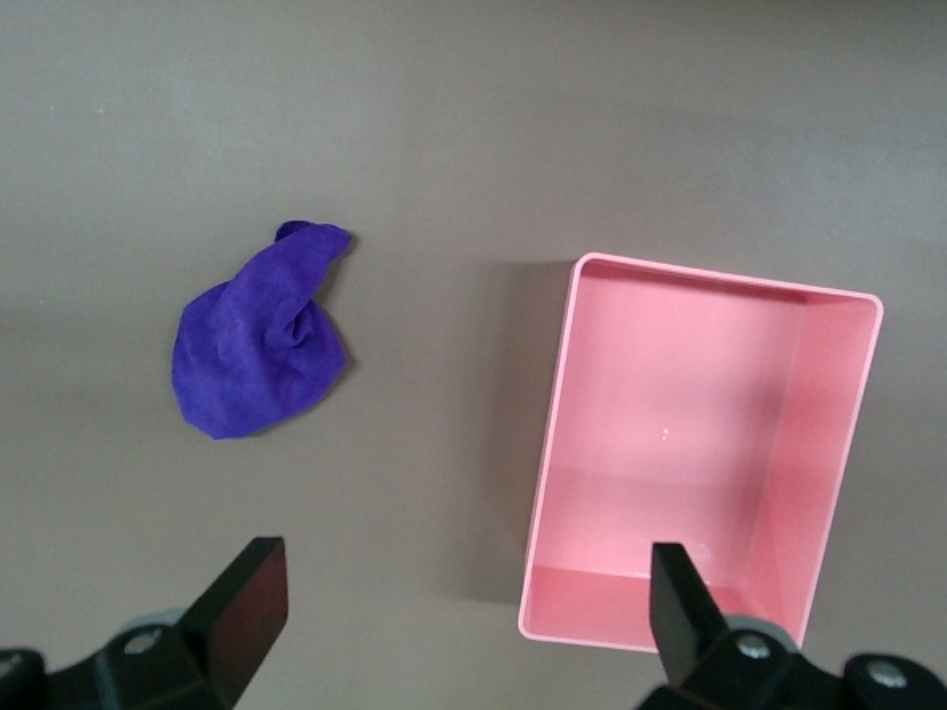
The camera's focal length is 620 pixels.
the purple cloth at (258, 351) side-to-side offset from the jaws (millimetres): left 206
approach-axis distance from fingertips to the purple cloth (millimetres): 368
